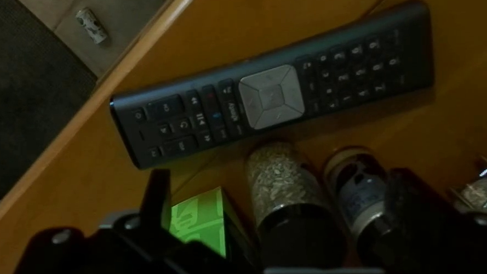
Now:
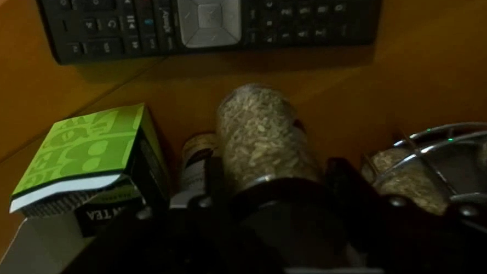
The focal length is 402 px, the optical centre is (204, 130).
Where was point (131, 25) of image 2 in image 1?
[201, 122]
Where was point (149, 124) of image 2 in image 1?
[228, 205]
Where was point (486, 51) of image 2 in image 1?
out of view
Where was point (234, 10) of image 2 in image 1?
[293, 87]
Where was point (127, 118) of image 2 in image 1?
[209, 204]
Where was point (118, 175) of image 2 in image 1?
hidden
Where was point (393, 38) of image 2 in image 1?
[450, 73]
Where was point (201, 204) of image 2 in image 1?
on the gripper
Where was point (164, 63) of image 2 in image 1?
[232, 146]
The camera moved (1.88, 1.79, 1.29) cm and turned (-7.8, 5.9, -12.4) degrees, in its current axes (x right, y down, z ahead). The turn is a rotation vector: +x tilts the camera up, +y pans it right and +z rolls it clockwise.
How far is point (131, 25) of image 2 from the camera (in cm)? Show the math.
Same point in image 1: (201, 122)
Lens distortion: small
Corrected for the turn = (201, 122) rotated by (7.8, -5.9, 12.4) degrees = (167, 62)
Shift in y = 62 − 25 = 37 px
Pixels from centre = 62 − 130 = -68 px
Depth = (focal length × move down − pixels from centre × move ahead) / shift = (402 × 1.79 − (-68) × 1.29) / 37 = (719.58 − (-87.72)) / 37 = 807.3 / 37 = 21.8 cm
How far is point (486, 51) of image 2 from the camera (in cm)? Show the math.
Same point in image 1: out of view, so can't triangulate
Depth ≈ 25.8 cm
